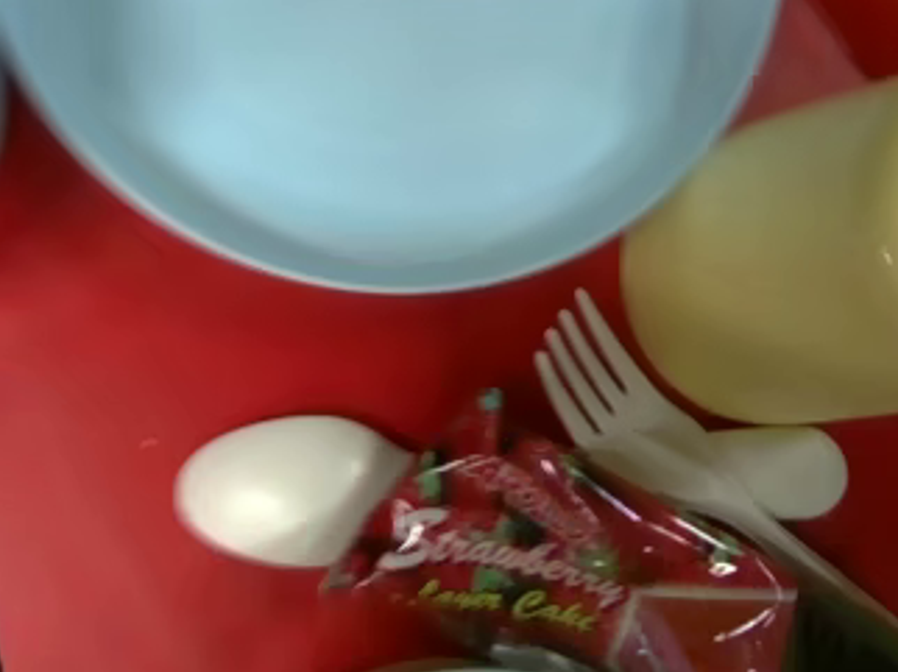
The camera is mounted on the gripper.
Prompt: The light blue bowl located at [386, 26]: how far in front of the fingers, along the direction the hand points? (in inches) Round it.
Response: 6

